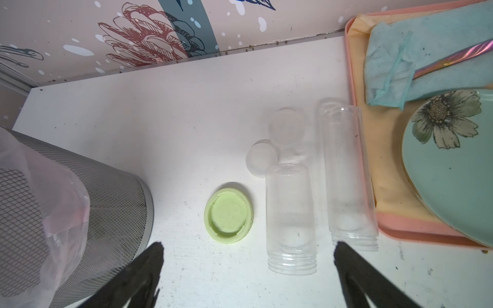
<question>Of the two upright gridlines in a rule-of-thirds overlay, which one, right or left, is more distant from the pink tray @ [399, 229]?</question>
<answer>Left.</answer>
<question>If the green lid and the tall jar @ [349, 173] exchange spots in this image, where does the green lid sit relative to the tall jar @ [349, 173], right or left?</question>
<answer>Right.</answer>
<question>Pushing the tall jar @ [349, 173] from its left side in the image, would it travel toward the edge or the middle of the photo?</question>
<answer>The edge.</answer>
